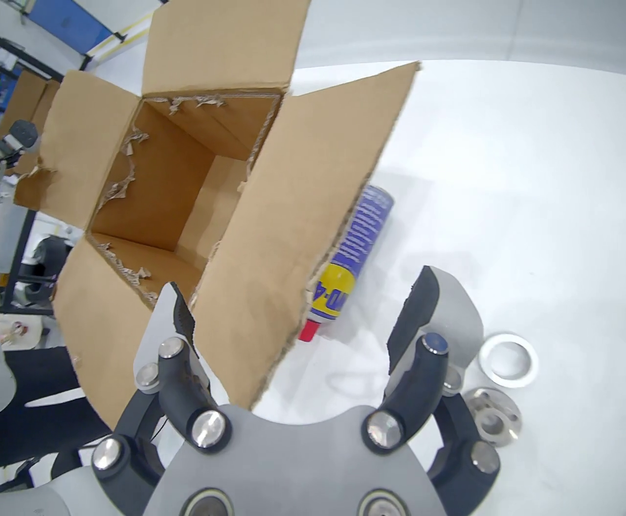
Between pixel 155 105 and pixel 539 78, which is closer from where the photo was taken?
pixel 539 78

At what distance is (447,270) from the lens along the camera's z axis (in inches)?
10.61

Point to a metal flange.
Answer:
(492, 419)

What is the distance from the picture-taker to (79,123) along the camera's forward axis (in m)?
0.33

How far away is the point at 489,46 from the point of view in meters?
0.85

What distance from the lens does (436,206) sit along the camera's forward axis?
285 mm

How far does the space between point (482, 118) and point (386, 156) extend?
0.12 meters

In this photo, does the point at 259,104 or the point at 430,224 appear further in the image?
the point at 430,224

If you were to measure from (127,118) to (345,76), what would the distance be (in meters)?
0.36

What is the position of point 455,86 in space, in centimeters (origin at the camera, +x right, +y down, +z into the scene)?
(19.4, -23.9, 29.4)

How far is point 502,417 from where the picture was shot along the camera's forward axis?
0.22 meters

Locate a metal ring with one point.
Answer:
[508, 359]

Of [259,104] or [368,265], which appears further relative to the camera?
[368,265]

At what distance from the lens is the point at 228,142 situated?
37.3 cm

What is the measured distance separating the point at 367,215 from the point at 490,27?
4.341ft

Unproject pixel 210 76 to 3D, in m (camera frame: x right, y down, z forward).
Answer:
(-0.111, -0.211, 0.248)

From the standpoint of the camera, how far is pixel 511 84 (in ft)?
0.86

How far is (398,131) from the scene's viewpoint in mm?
322

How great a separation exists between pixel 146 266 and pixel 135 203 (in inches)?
5.43
